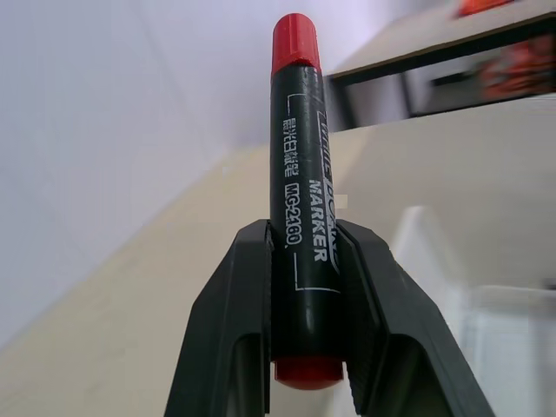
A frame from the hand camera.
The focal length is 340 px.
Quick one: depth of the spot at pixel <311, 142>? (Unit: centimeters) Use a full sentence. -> In camera coordinates, the spot at pixel <311, 142> has a depth of 9.9 cm.
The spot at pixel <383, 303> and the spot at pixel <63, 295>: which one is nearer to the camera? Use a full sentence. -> For the spot at pixel <383, 303> versus the spot at pixel <63, 295>, closer to the camera is the spot at pixel <383, 303>.
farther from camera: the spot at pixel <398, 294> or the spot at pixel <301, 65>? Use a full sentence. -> Of the spot at pixel <398, 294> and the spot at pixel <301, 65>, the one farther from the camera is the spot at pixel <301, 65>.
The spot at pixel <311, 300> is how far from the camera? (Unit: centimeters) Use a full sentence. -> The spot at pixel <311, 300> has a depth from the camera of 7.6 cm.
